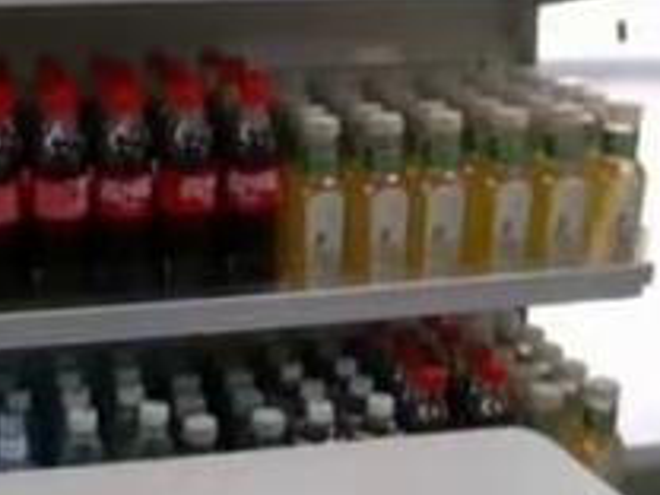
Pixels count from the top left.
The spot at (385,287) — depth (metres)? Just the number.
1.224

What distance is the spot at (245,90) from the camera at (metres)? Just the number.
1.171

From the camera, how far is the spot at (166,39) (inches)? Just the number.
56.7

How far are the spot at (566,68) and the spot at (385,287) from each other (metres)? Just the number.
0.635

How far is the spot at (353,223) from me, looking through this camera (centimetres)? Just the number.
121.8

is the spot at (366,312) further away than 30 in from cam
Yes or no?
yes

